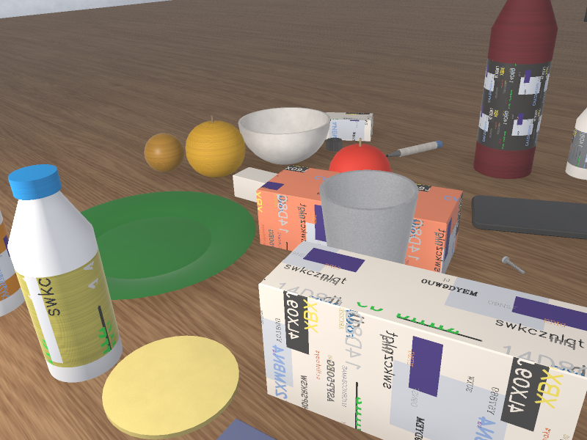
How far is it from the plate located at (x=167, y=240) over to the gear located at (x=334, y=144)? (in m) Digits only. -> 0.340
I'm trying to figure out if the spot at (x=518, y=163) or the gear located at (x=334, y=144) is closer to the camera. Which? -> spot at (x=518, y=163)
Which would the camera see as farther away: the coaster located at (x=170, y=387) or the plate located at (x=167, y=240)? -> plate
